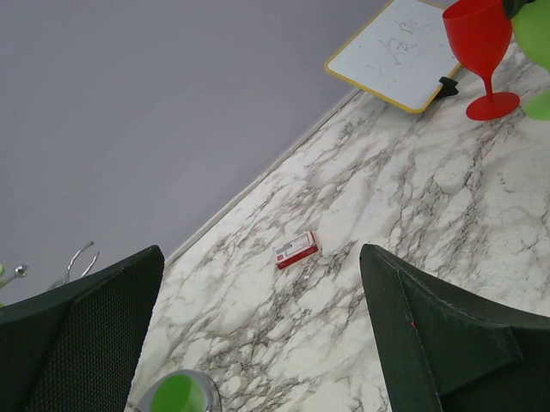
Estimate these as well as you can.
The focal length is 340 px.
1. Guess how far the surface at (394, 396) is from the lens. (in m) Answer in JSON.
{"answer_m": 0.110}
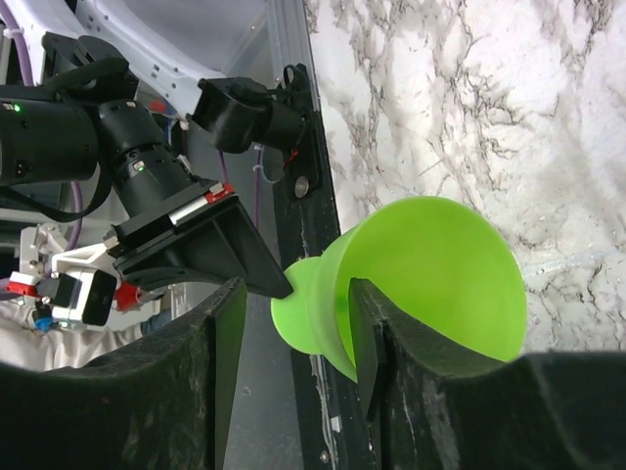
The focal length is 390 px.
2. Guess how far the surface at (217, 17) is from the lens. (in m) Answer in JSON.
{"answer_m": 0.689}
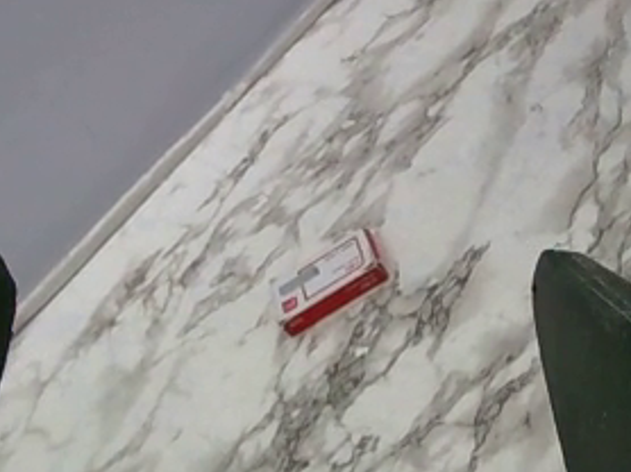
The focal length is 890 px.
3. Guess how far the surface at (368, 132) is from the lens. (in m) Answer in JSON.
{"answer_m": 0.621}
